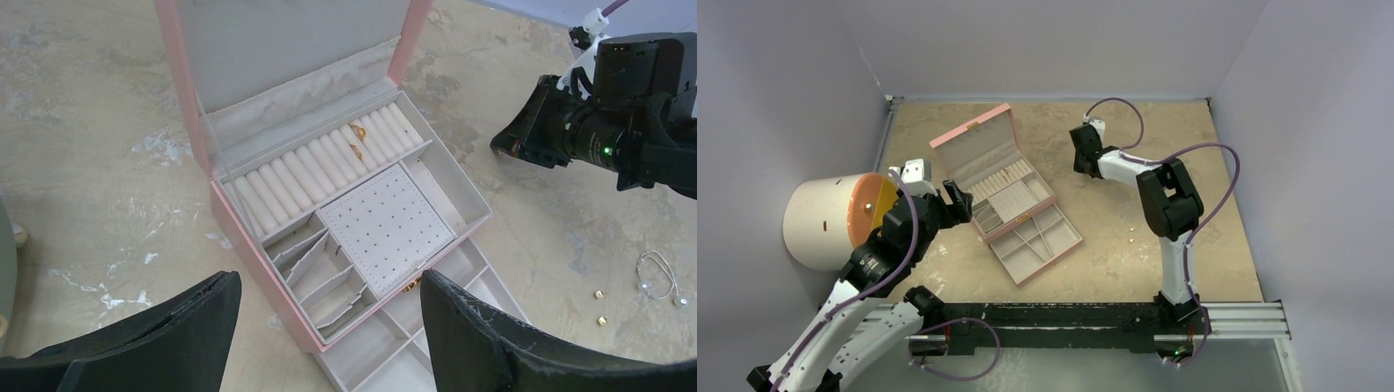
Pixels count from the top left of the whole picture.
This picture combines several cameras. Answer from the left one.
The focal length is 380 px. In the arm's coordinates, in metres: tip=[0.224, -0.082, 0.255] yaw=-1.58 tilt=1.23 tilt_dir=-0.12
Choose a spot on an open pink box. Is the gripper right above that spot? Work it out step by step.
Open pink box: pixel (260, 269)
Going straight down, the gripper lands at: (264, 333)
Gap right in the image ~ -0.012 m
Gap up in the image ~ 0.047 m
Image right, in the arm's axes = (cos(yaw), sin(yaw)) = (cos(-1.58), sin(-1.58)) = (-0.009, -1.000)
Image up, in the arm's axes = (-sin(yaw), cos(yaw)) = (1.000, -0.009)
Move = gap right * image right + gap up * image up = -0.012 * (-0.009, -1.000) + 0.047 * (1.000, -0.009) = (0.047, 0.012) m
Goal = tip + move = (0.224, -0.082) + (0.047, 0.012) = (0.271, -0.070) m
Distance to move = sqrt(0.047**2 + 0.012**2) = 0.049 m
Lined up (within 0.02 m)? 0.049 >= 0.02, so no
